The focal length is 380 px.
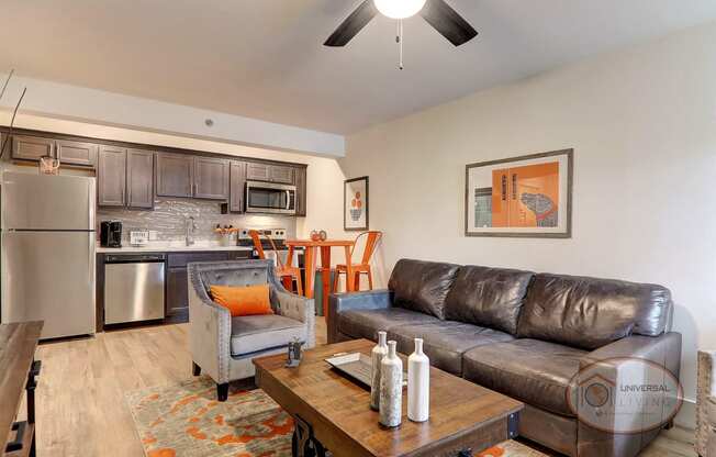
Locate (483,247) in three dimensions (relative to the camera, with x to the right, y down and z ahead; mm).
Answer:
(1135, 173, 3475)

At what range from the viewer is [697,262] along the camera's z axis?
2.31 m

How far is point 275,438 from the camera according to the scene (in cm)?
212

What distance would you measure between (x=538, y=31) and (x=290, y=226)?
4.85 meters

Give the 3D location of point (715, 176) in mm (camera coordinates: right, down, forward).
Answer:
(2087, -305, 2248)

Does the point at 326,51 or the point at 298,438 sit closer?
the point at 298,438

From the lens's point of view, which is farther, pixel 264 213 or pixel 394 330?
pixel 264 213

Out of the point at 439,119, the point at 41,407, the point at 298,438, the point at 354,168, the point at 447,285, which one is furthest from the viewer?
the point at 354,168

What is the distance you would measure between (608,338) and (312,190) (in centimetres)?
470

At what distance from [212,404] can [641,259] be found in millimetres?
2973

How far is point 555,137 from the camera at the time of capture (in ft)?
9.77

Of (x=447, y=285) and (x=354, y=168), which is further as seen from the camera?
(x=354, y=168)

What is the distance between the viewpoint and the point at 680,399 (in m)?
2.33

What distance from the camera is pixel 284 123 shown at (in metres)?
4.61

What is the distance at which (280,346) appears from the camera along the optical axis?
2.82 meters

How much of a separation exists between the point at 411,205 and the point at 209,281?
87.2 inches

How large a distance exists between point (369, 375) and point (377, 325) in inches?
44.1

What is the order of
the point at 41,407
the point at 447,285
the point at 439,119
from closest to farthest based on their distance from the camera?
the point at 41,407
the point at 447,285
the point at 439,119

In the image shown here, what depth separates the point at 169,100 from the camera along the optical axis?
378 centimetres

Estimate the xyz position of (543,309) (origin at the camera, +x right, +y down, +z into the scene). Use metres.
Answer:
(1.25, 0.55, 2.60)

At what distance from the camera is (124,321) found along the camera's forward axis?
14.4 feet

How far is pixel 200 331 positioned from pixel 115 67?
2.16 meters

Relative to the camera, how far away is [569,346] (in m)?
2.39
